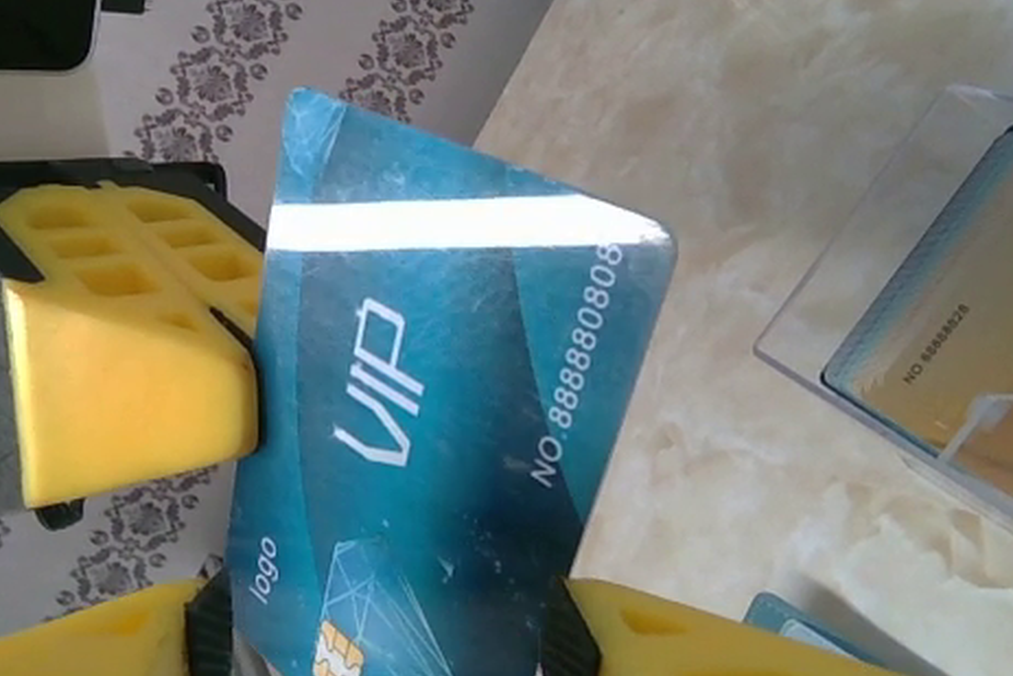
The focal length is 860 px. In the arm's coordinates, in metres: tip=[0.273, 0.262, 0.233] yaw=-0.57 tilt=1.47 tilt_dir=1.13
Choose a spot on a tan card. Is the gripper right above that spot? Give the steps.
Tan card: at (965, 348)
Going straight down, the gripper lands at: (484, 662)
Error right in the picture ~ 0.045 m
Error up in the picture ~ 0.121 m
Picture right, in the arm's axes = (cos(yaw), sin(yaw)) = (cos(-0.57), sin(-0.57)) = (0.842, -0.540)
Picture up, in the arm's axes = (-sin(yaw), cos(yaw)) = (0.540, 0.842)
Move = error right * picture right + error up * picture up = 0.045 * (0.842, -0.540) + 0.121 * (0.540, 0.842) = (0.103, 0.078) m
New position = tip + move = (0.273, 0.262) + (0.103, 0.078) = (0.376, 0.340) m
Length of the move = sqrt(0.103**2 + 0.078**2) = 0.129 m
Lined up (within 0.02 m)? 0.129 >= 0.02, so no
